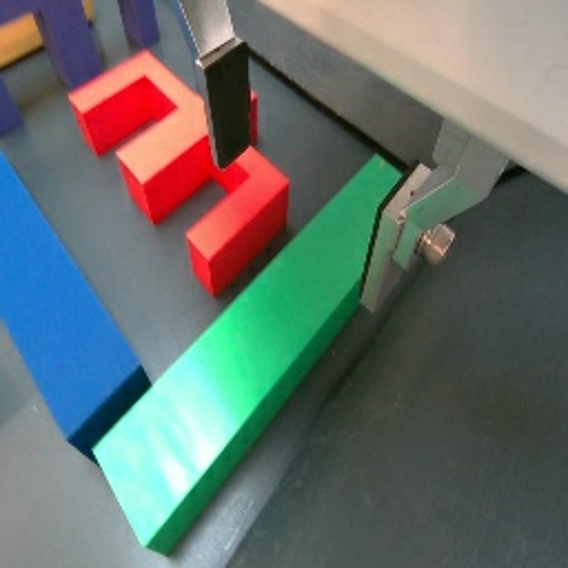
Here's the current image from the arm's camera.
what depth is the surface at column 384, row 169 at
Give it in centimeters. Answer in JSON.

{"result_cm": 22.0}

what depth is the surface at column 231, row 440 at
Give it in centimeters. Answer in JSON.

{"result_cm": 14.9}

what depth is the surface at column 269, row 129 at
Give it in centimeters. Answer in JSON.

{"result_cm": 28.8}

